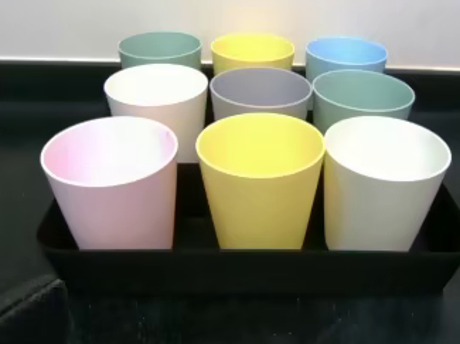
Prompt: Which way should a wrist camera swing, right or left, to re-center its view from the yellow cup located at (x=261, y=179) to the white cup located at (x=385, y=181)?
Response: right

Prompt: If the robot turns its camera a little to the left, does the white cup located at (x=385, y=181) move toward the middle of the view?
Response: no

